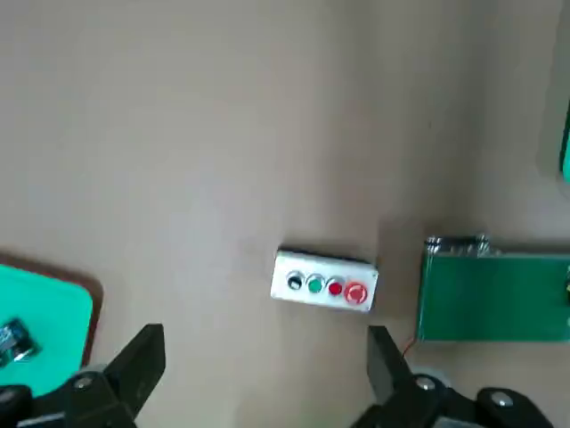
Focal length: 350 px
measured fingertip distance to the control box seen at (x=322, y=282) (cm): 42
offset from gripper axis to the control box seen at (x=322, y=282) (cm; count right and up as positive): [6, -10]
